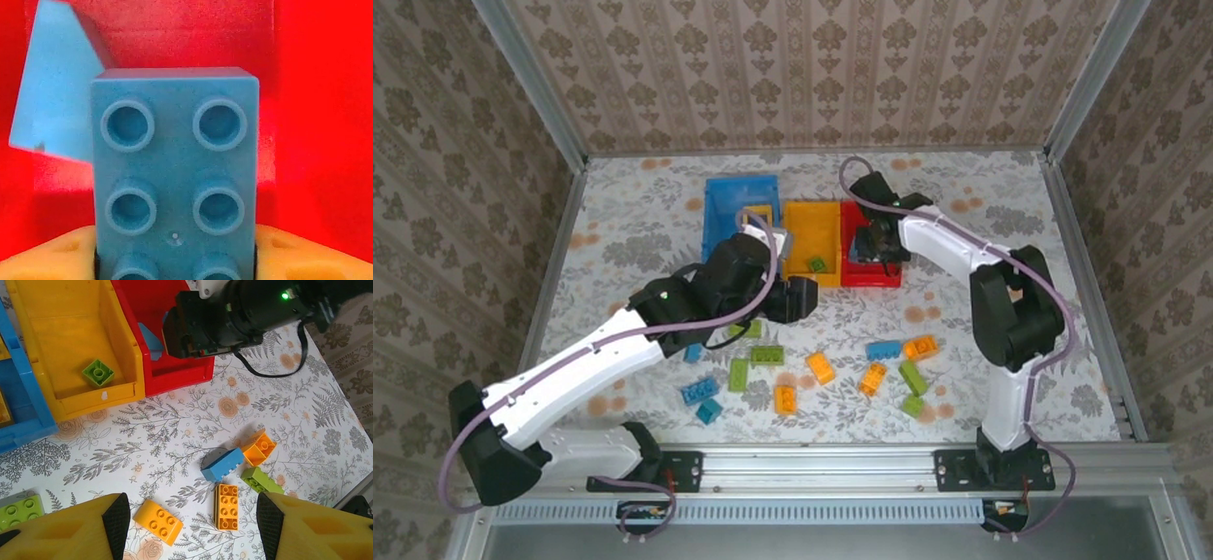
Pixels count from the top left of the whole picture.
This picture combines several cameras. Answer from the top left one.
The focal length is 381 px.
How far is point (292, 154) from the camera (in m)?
0.14
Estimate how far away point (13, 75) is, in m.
0.14
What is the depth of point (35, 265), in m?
0.07
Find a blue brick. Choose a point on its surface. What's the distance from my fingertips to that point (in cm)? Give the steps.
Where the fingertips would meet: pixel (173, 245), depth: about 9.3 cm
Blue brick: pixel (176, 198), depth: about 7.2 cm
Ahead = object depth - fingertip depth = 7.2 - 9.3 = -2.1 cm
Right of the fingertips: about 0.0 cm
Down from the fingertips: about -1.7 cm
Total distance = sqrt(ahead^2 + right^2 + down^2) = sqrt((-2.1)^2 + 0.0^2 + (-1.7)^2) = 2.7 cm
